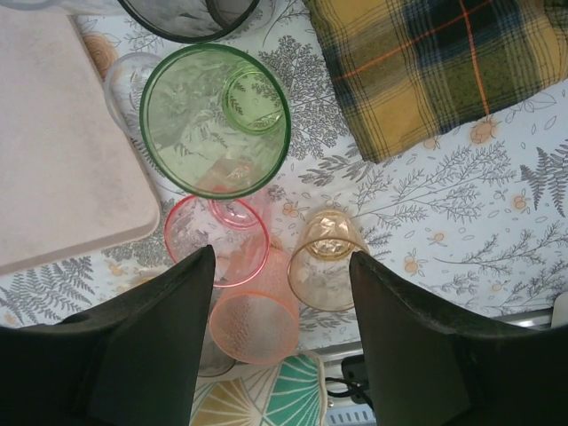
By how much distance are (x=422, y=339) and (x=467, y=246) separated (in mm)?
320

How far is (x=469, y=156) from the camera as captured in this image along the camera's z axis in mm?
316

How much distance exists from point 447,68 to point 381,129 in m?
0.07

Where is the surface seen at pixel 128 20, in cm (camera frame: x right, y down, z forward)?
(-13.5, -16.4, 29.7)

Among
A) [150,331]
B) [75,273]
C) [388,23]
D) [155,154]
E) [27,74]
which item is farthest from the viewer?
[75,273]

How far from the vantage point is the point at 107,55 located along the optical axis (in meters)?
0.31

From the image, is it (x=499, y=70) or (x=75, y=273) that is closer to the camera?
(x=499, y=70)

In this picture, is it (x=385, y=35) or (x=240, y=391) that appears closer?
(x=385, y=35)

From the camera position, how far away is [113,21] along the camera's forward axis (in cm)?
29.8

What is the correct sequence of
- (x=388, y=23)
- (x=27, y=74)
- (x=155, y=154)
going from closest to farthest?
(x=155, y=154), (x=388, y=23), (x=27, y=74)

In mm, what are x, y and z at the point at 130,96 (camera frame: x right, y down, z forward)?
(-141, -105, 315)

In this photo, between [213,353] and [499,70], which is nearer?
[499,70]

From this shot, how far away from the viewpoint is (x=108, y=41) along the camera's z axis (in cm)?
30.5

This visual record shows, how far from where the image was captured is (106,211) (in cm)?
37.0

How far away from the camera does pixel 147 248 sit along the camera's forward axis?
387 mm

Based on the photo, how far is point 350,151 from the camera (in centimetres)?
32.4

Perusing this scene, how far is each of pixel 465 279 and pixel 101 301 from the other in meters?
0.42

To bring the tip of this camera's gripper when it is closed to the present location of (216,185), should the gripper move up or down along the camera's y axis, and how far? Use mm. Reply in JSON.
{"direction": "up", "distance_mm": 35}

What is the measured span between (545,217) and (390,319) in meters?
0.33

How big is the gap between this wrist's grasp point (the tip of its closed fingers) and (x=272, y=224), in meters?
0.21

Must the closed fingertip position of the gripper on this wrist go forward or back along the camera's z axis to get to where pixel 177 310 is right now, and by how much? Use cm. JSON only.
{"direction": "back", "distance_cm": 5.1}

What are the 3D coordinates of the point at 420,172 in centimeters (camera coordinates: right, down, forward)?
(12.6, -3.6, 32.6)

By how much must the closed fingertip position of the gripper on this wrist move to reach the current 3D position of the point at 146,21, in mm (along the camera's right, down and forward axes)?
(-67, -113, 21)

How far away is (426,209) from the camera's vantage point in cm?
34.0

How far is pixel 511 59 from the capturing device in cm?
25.4

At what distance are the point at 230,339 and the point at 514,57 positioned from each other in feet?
1.04

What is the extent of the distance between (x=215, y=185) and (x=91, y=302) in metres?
0.32
